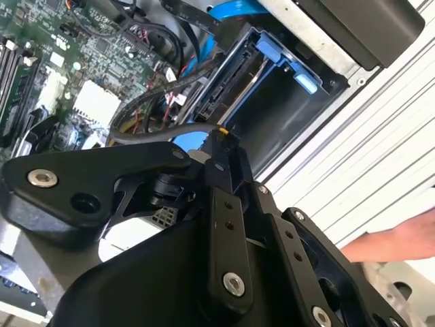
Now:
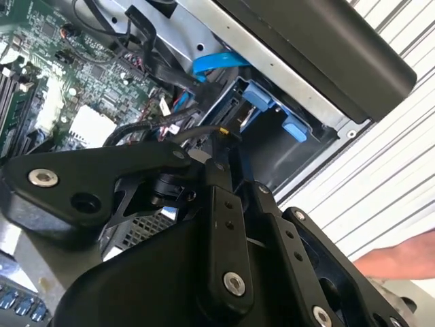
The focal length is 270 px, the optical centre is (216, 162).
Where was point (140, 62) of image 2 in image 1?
[145, 34]
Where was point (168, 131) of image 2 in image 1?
[175, 102]
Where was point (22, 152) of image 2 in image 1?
[24, 130]
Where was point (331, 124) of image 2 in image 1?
[342, 71]
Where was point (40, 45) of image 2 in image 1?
[44, 18]
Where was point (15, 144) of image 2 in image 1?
[17, 124]
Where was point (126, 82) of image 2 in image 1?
[131, 56]
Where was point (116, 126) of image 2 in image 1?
[120, 102]
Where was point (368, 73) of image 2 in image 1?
[378, 17]
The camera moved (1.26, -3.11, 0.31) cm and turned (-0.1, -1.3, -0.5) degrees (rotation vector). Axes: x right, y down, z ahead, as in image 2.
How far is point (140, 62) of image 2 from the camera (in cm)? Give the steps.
In image 1: (145, 34)
Lens distortion: small
With the camera's turn undone = (145, 34) rotated by (0.1, 1.3, 0.5) degrees = (153, 34)
Shift in y = 34 - 62 = -28 px
Pixels from centre = 34 - 162 = -128 px
Depth = (focal length * move down - pixels from centre * move ahead) / shift = (270 * (-3.11) - (-128) * 0.31) / (-28) = (-839.7 - (-39.68)) / (-28) = -800.02 / (-28) = 28.6 cm
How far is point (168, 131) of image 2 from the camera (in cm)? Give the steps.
In image 1: (175, 102)
Lens distortion: small
With the camera's turn undone = (175, 102) rotated by (0.1, 1.3, 0.5) degrees = (182, 101)
Shift in y = 101 - 131 = -30 px
Pixels from centre = 101 - 162 = -61 px
Depth = (focal length * move down - pixels from centre * move ahead) / shift = (270 * (-3.11) - (-61) * 0.31) / (-30) = (-839.7 - (-18.91)) / (-30) = -820.79 / (-30) = 27.4 cm
